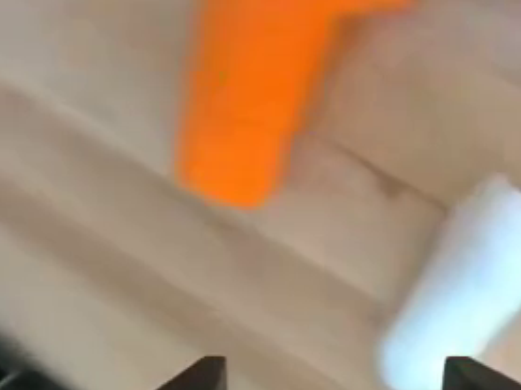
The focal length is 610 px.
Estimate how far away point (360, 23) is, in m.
0.247
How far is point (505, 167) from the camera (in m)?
0.251
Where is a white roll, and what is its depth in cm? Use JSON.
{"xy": [491, 261], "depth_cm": 20.6}
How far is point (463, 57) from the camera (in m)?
0.240
